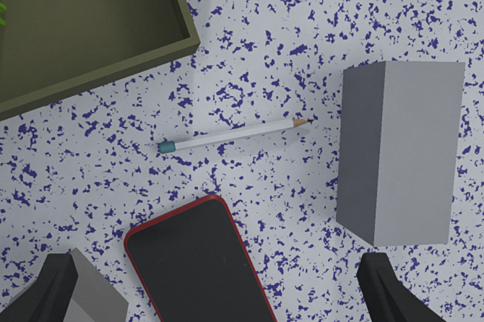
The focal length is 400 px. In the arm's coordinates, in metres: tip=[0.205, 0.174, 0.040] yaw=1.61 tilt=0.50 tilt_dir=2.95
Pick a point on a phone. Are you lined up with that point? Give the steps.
Phone: at (202, 278)
Going straight down, the gripper lands at: (191, 183)
Error right in the image ~ 0.006 m
Error up in the image ~ -0.060 m
Image right, in the arm's axes = (cos(yaw), sin(yaw)) = (cos(1.61), sin(1.61)) = (-0.039, 0.999)
Image up, in the arm's axes = (-sin(yaw), cos(yaw)) = (-0.999, -0.039)
Move = error right * image right + error up * image up = 0.006 * (-0.039, 0.999) + (-0.060) * (-0.999, -0.039) = (0.060, 0.008) m
New position = tip + move = (0.205, 0.174) + (0.060, 0.008) = (0.265, 0.182) m
Length of the move = sqrt(0.060**2 + 0.008**2) = 0.061 m
Lined up (within 0.02 m)? 0.061 >= 0.02, so no
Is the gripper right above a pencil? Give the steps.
Pencil: at (230, 135)
Going straight down, the gripper lands at: (191, 183)
Error right in the image ~ 0.024 m
Error up in the image ~ 0.031 m
Image right, in the arm's axes = (cos(yaw), sin(yaw)) = (cos(1.61), sin(1.61)) = (-0.039, 0.999)
Image up, in the arm's axes = (-sin(yaw), cos(yaw)) = (-0.999, -0.039)
Move = error right * image right + error up * image up = 0.024 * (-0.039, 0.999) + 0.031 * (-0.999, -0.039) = (-0.032, 0.023) m
New position = tip + move = (0.205, 0.174) + (-0.032, 0.023) = (0.173, 0.197) m
Length of the move = sqrt((-0.032)**2 + 0.023**2) = 0.039 m
Lined up (within 0.02 m)? 0.039 >= 0.02, so no
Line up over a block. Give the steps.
Block: at (91, 309)
Going straight down, the gripper lands at: (191, 183)
Error right in the image ~ -0.057 m
Error up in the image ~ -0.059 m
Image right, in the arm's axes = (cos(yaw), sin(yaw)) = (cos(1.61), sin(1.61)) = (-0.039, 0.999)
Image up, in the arm's axes = (-sin(yaw), cos(yaw)) = (-0.999, -0.039)
Move = error right * image right + error up * image up = -0.057 * (-0.039, 0.999) + (-0.059) * (-0.999, -0.039) = (0.061, -0.055) m
New position = tip + move = (0.205, 0.174) + (0.061, -0.055) = (0.266, 0.119) m
Length of the move = sqrt(0.061**2 + (-0.055)**2) = 0.082 m
Already lined up (within 0.02 m)? 0.082 >= 0.02, so no
